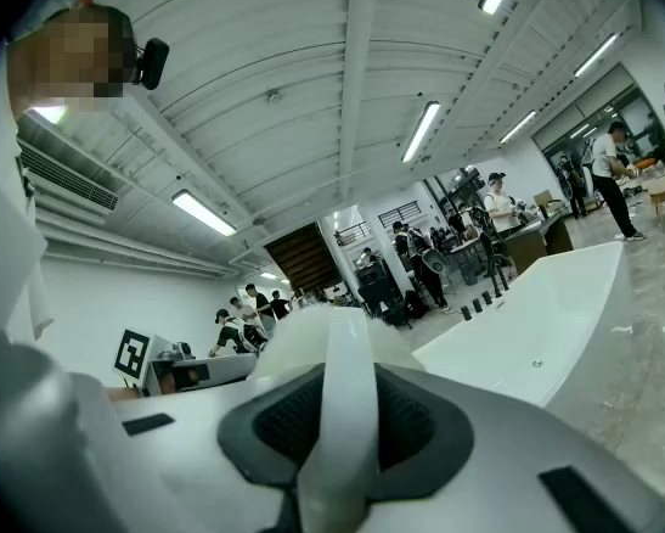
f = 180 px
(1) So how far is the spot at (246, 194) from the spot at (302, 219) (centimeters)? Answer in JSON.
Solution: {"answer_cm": 130.7}
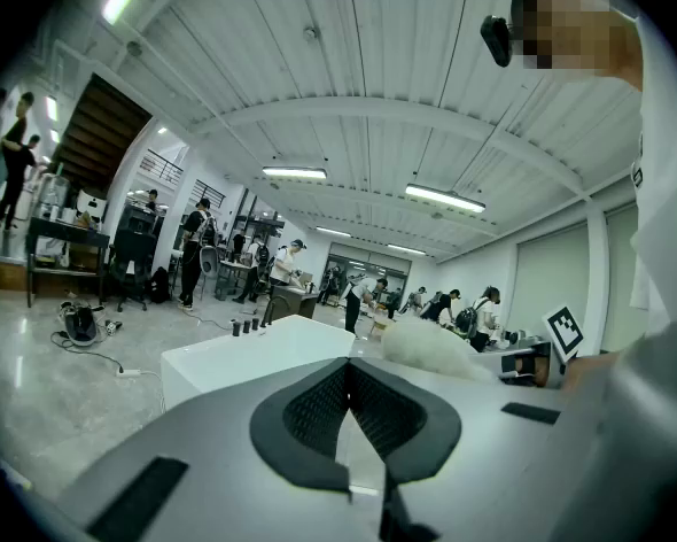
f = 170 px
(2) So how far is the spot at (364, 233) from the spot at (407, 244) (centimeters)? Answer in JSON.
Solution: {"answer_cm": 126.7}
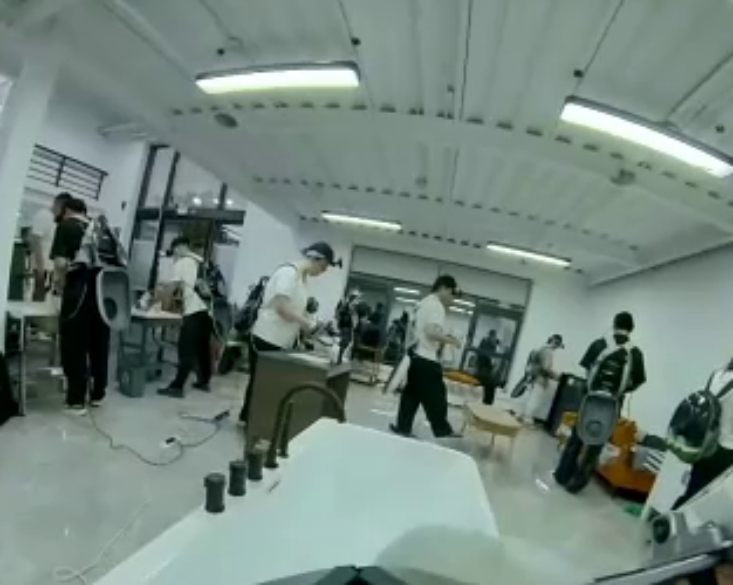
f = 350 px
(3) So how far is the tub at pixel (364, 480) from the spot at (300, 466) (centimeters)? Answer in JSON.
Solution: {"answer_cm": 45.9}
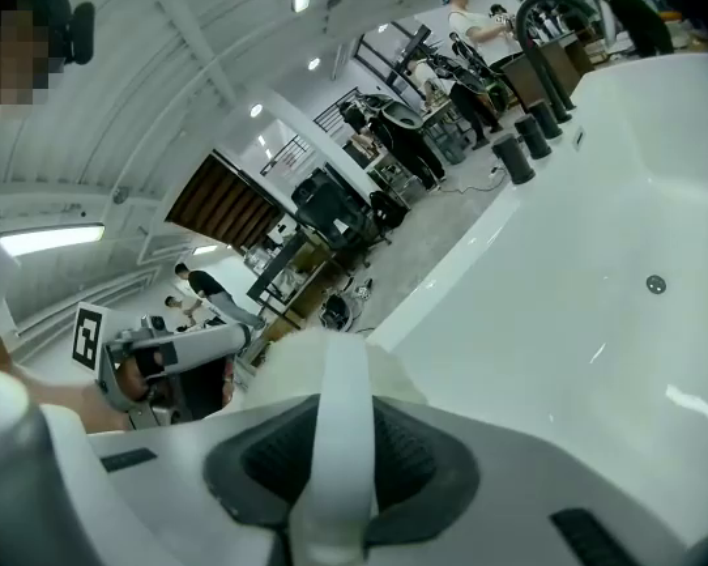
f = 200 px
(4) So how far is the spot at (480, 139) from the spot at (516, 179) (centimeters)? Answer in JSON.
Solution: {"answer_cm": 302.6}
